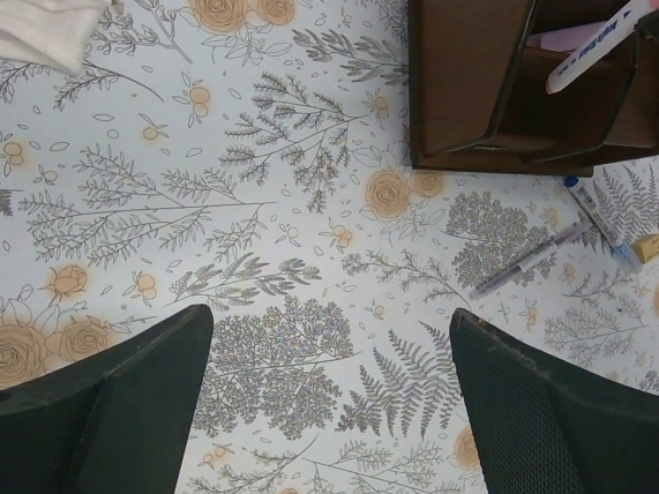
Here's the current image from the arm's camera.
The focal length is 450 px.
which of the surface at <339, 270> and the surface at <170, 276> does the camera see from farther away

the surface at <339, 270>

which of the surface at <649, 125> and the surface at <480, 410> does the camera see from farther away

the surface at <649, 125>

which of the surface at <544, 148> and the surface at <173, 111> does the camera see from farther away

the surface at <544, 148>

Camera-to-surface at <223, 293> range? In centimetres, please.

31.6 centimetres

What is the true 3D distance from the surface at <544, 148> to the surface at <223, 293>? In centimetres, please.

27.2 centimetres

